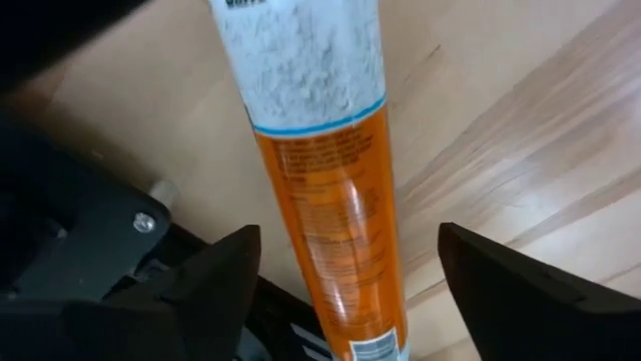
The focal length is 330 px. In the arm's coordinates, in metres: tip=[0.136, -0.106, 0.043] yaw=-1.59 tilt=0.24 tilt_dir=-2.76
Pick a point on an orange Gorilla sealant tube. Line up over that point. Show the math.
Orange Gorilla sealant tube: pixel (301, 43)
Where the gripper would land: (346, 215)
Error right in the picture: about -0.015 m
Error up in the picture: about 0.060 m
Picture right, in the arm's axes = (cos(yaw), sin(yaw)) = (cos(-1.59), sin(-1.59)) = (-0.019, -1.000)
Picture up, in the arm's axes = (-sin(yaw), cos(yaw)) = (1.000, -0.019)
Move = error right * picture right + error up * picture up = -0.015 * (-0.019, -1.000) + 0.060 * (1.000, -0.019) = (0.060, 0.014) m
Target = tip + move = (0.136, -0.106) + (0.060, 0.014) = (0.196, -0.092) m
Length of the move = sqrt(0.060^2 + 0.014^2) = 0.062 m
Lined up before moving (within 0.02 m)? 0.062 >= 0.02, so no
